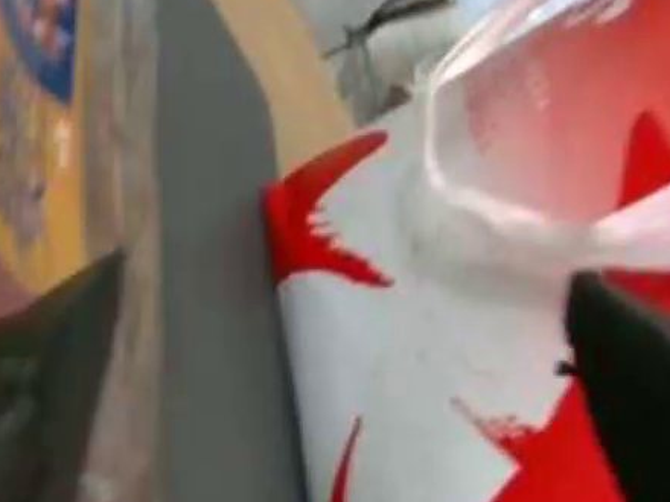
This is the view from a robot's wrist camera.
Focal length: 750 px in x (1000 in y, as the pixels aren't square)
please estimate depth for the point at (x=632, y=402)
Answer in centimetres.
12.0 cm.
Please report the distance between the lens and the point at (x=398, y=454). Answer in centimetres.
29.7 cm.
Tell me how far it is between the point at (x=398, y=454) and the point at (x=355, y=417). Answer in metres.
0.027 m.
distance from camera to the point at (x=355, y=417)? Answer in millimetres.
317 mm.
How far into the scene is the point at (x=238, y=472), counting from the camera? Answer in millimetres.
288 mm.
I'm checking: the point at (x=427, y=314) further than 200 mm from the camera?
Yes.
